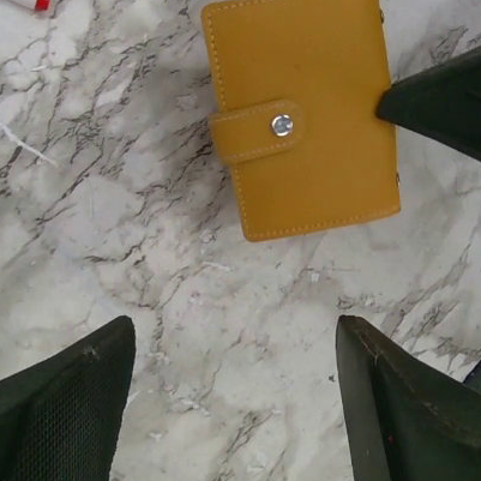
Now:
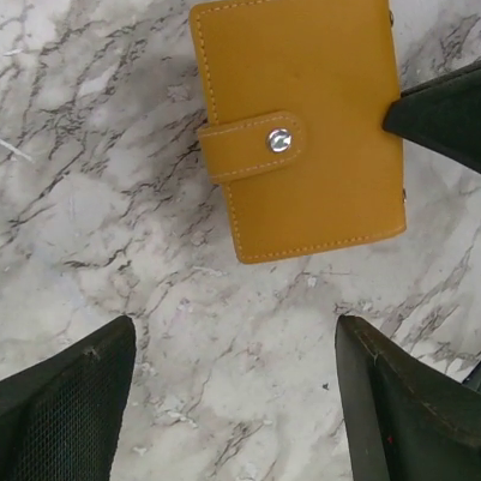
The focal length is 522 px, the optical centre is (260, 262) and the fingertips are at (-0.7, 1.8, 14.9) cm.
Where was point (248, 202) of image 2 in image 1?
[254, 183]
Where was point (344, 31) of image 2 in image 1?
[339, 26]
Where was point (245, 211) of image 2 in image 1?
[251, 192]
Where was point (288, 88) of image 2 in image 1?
[289, 78]
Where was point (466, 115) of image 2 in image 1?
[450, 101]
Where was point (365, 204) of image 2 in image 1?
[361, 185]
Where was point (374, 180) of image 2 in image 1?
[369, 164]
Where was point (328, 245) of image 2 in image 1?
[327, 223]
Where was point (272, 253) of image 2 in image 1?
[277, 231]
